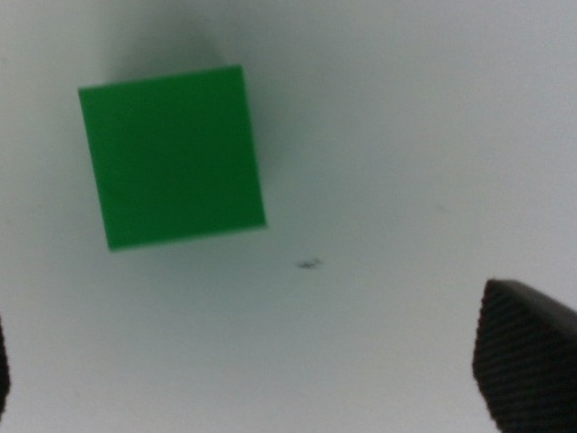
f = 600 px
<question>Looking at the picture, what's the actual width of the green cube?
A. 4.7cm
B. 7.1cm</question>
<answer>A</answer>
